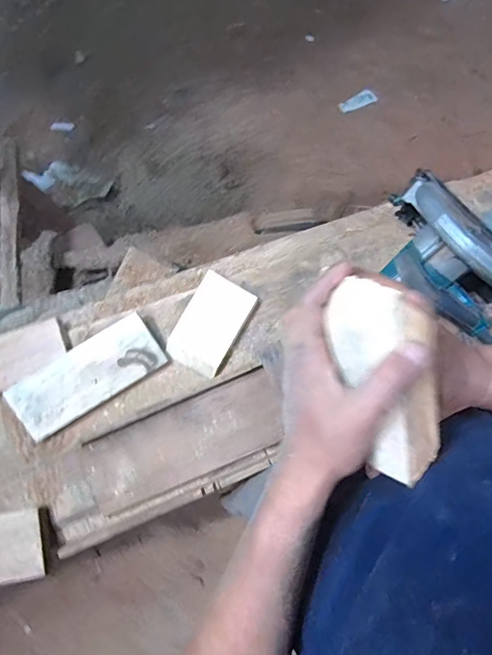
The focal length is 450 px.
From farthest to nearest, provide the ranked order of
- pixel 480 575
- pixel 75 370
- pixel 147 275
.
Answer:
1. pixel 147 275
2. pixel 75 370
3. pixel 480 575

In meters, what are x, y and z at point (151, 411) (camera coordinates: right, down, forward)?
(-0.155, 0.140, 0.744)

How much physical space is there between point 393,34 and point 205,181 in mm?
1060

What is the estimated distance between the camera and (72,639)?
4.520ft

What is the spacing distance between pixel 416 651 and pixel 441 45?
2291 mm

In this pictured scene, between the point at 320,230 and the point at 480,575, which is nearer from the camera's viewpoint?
the point at 480,575

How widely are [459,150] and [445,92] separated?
1.360 feet

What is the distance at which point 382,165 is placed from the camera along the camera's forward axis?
178.7cm

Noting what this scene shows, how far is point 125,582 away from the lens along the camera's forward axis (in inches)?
54.96

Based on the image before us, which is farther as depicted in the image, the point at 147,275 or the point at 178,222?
the point at 178,222

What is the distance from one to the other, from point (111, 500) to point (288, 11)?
2.13 m

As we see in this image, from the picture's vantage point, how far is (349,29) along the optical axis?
198.1cm

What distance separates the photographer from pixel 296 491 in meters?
0.30

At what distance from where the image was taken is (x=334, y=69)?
202.9cm

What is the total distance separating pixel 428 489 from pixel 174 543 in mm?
1242

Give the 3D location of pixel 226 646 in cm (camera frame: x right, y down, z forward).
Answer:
(-1.3, 22.2, 30.5)

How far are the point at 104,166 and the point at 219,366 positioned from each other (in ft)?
4.24

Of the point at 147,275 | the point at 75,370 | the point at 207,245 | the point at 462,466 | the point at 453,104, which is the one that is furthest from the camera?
the point at 453,104

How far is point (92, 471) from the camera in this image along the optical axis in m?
0.77

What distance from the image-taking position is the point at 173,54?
196.4cm

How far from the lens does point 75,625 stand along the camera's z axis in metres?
1.39

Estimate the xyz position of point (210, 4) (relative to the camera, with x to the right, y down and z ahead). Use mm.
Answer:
(-150, -1379, 1967)

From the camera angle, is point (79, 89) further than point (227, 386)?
Yes
